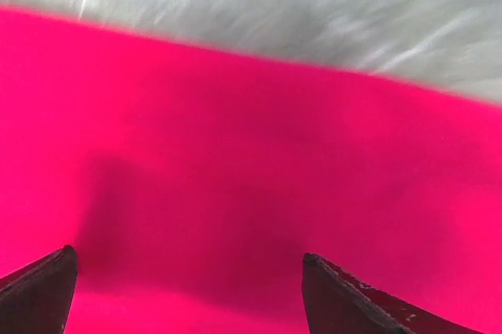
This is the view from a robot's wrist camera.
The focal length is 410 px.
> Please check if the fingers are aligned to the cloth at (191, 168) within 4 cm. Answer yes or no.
yes
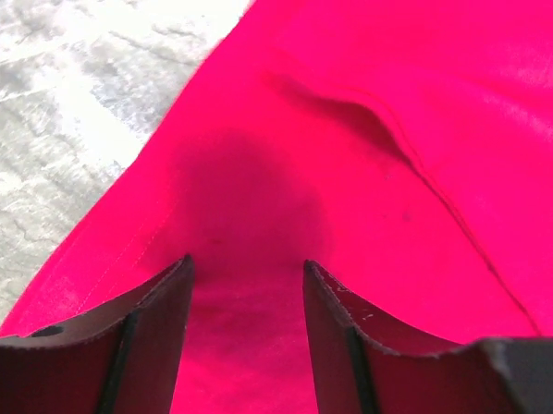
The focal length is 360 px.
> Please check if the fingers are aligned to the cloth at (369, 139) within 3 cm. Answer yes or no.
no
